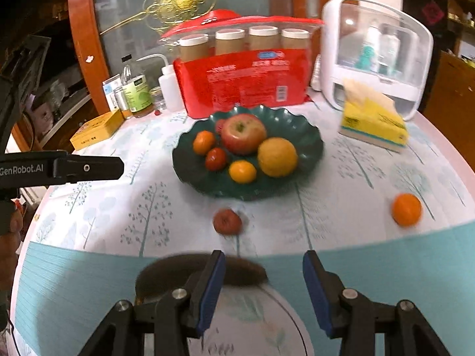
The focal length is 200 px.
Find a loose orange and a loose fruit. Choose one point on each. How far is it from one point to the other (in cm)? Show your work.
Loose orange: pixel (407, 209), depth ≈ 20.4 cm
Loose fruit: pixel (227, 221), depth ≈ 21.2 cm
Difference in the image plane ≈ 21.7 cm
Depth difference = 21.2 - 20.4 = 0.8 cm
Distance = sqrt(difference in the image plane^2 + depth difference^2) = sqrt(21.7^2 + 0.8^2) = 21.7 cm
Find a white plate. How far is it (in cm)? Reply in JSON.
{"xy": [256, 354], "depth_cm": 14.8}
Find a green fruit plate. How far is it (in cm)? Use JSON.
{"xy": [197, 174], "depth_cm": 28.0}
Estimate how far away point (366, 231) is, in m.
0.223
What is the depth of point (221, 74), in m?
0.324
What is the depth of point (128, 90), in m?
0.391
